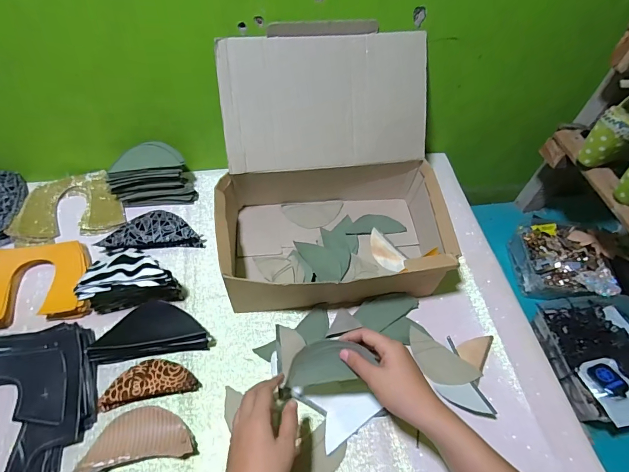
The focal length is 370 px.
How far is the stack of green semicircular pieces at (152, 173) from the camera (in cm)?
64.2
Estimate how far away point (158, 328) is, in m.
0.486
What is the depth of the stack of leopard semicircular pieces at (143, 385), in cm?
48.2
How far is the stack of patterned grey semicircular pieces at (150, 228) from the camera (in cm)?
61.0
